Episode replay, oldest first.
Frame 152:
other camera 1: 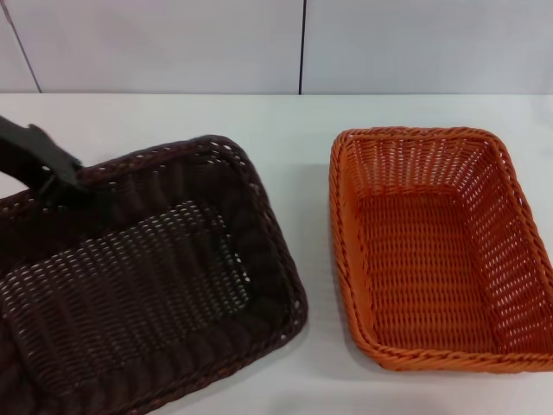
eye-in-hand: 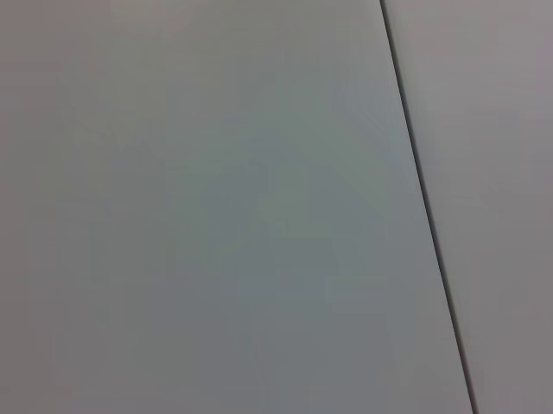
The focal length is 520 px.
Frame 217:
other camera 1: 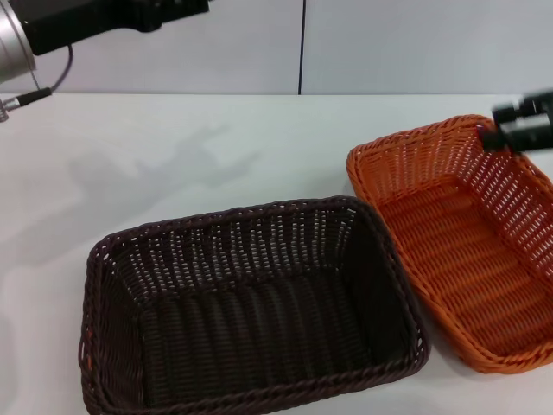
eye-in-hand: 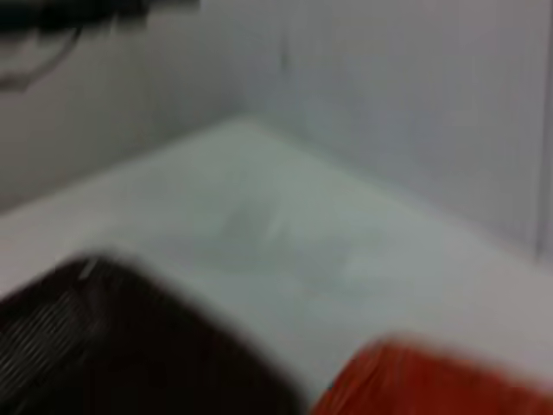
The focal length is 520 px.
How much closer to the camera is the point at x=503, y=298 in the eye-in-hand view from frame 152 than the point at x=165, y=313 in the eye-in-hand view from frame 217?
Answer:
12.9 cm.
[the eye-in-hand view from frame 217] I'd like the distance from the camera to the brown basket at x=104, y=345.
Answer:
50.3 cm.
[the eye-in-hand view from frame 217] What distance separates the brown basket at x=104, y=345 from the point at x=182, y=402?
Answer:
11.0 cm.
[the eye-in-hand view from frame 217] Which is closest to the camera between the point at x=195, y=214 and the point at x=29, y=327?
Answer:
The point at x=29, y=327.
